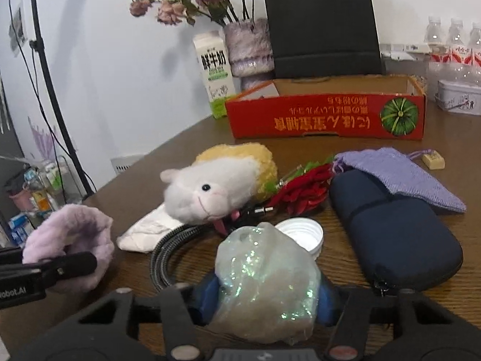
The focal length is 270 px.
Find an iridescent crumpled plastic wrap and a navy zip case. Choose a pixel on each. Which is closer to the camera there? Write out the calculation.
Iridescent crumpled plastic wrap: pixel (267, 282), depth ≈ 11.1 cm
Navy zip case: pixel (396, 235), depth ≈ 16.2 cm
Compare the depths: 11.1 < 16.2
Answer: iridescent crumpled plastic wrap
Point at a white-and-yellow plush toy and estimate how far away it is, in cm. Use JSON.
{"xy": [222, 183], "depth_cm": 20.6}
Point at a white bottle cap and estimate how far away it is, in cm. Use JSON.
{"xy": [303, 233], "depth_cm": 19.9}
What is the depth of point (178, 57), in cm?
77.0
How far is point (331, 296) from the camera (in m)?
0.099
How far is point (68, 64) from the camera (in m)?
0.942
